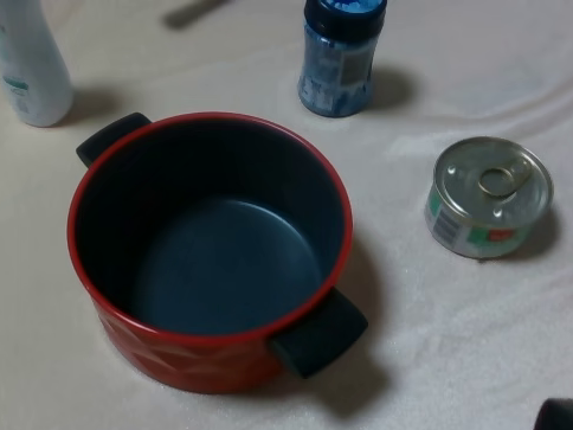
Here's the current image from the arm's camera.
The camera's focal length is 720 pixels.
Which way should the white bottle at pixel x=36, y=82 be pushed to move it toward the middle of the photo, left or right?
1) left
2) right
2)
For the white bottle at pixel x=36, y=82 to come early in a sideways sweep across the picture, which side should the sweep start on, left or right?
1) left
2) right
1)
